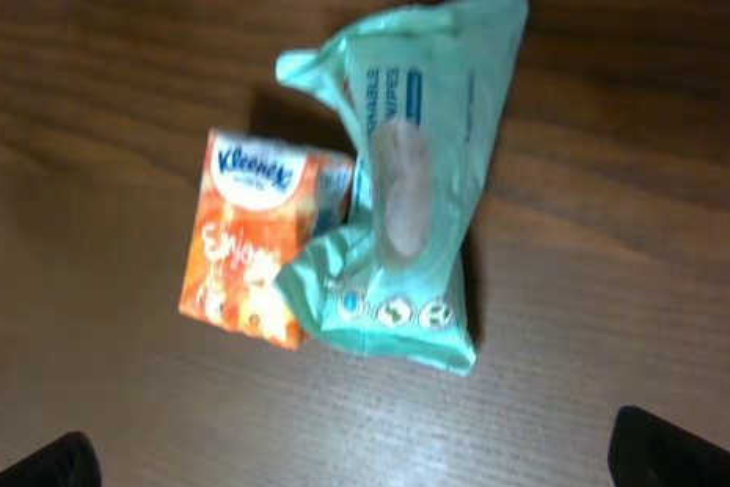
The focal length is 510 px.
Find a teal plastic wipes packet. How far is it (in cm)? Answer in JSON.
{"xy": [408, 73], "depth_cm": 15.5}
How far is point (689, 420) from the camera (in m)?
0.175
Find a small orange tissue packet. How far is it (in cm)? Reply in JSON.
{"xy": [275, 186], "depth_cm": 17.6}
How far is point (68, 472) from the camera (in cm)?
8.7
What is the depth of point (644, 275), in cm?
17.4
